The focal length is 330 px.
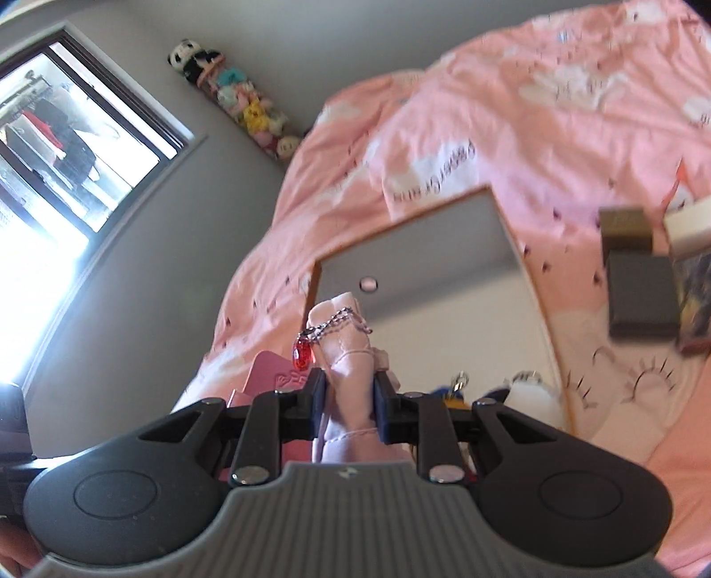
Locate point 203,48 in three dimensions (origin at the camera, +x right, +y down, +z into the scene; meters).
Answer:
(-0.987, -1.686, 1.602)

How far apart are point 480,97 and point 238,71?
192.2cm

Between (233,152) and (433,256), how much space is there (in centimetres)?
194.5

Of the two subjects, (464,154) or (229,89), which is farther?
(229,89)

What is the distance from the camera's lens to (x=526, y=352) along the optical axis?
298mm

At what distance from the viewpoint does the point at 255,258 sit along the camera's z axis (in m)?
0.69

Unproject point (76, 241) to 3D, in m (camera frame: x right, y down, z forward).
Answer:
(-1.273, -0.270, 1.142)

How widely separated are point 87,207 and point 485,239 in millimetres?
1840

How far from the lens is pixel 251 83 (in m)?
1.77

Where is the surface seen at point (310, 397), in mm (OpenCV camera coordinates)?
(-12, 31, 101)

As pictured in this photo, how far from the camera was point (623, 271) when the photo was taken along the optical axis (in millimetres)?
229

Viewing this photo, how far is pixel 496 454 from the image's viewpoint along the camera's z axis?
2.50 inches

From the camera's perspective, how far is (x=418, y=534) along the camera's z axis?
1.66 inches

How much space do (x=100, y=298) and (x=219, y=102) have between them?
145.2 cm

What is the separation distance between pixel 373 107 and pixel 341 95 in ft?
0.42

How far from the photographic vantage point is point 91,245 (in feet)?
3.77

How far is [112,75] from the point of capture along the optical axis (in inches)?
51.08

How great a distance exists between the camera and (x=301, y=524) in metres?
0.04

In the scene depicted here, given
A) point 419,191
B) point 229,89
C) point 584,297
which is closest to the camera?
point 584,297

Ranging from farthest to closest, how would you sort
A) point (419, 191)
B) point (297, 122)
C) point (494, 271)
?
1. point (297, 122)
2. point (419, 191)
3. point (494, 271)

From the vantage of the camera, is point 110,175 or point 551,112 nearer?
point 551,112

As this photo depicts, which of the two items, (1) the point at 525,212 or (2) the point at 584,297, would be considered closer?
(2) the point at 584,297

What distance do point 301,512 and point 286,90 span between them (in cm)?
232.3
